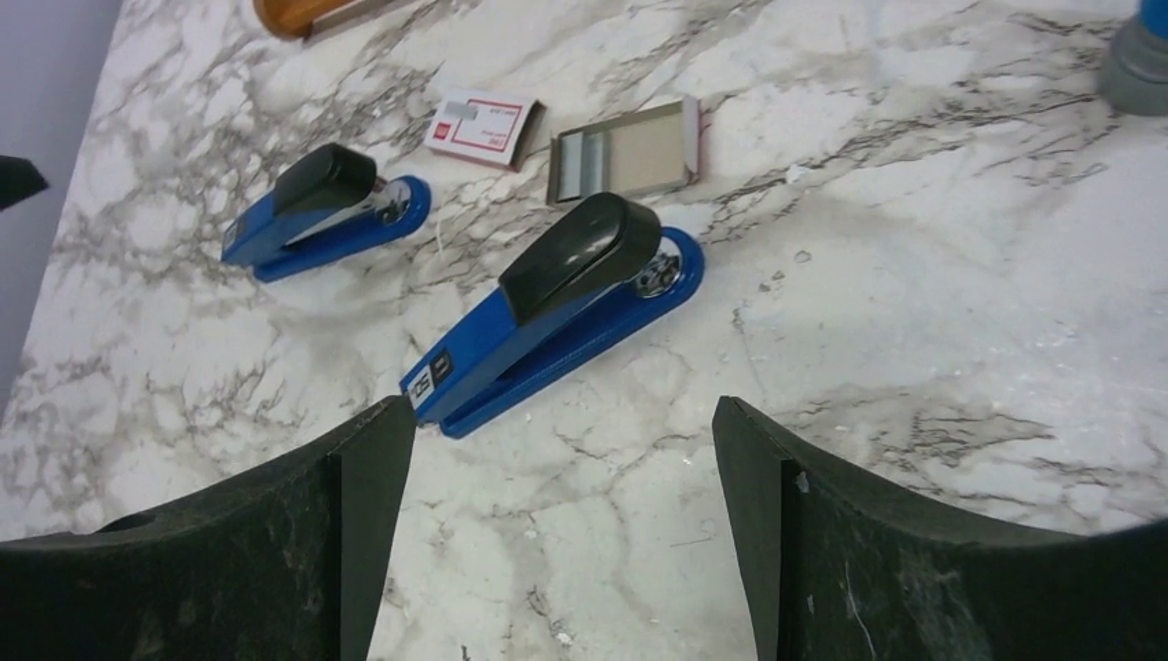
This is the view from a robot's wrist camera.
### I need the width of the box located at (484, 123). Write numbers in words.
forty-one millimetres

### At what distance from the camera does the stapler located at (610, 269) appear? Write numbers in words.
two hundred twenty-two millimetres

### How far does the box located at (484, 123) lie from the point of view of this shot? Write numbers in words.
three hundred twenty-eight millimetres

